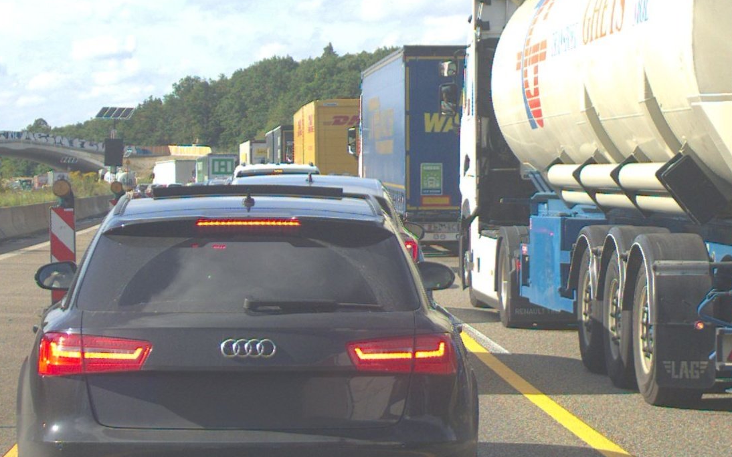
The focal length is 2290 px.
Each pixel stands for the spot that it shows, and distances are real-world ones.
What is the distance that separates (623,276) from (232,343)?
9100 mm

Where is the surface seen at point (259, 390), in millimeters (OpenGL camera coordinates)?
(-393, -595, -8455)

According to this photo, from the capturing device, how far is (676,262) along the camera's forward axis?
1502cm

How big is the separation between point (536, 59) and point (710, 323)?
317 inches

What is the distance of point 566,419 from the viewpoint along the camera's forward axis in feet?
48.3

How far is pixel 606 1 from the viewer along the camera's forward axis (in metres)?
18.1

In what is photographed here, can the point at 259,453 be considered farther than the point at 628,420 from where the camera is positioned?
No

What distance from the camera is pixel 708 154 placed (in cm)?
1498

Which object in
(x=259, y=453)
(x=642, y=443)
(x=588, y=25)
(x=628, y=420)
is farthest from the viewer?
(x=588, y=25)

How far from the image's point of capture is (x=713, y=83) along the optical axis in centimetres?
1386

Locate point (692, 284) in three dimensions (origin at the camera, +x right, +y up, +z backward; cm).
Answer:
(211, -36, -1490)

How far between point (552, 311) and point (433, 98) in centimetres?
1953

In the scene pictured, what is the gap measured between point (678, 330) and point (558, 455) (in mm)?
2398

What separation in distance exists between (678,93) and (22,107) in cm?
431

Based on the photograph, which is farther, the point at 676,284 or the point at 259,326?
the point at 676,284

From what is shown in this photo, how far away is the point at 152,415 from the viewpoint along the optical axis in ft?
27.7

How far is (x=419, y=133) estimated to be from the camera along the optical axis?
4271 cm

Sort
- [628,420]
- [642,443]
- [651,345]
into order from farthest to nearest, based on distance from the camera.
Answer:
[651,345] → [628,420] → [642,443]

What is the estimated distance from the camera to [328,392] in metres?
8.33

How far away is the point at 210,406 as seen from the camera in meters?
8.51

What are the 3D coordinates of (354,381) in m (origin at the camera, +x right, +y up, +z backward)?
(-0.04, -0.56, -8.49)

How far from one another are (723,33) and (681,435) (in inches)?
95.9

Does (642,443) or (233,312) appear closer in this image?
(233,312)
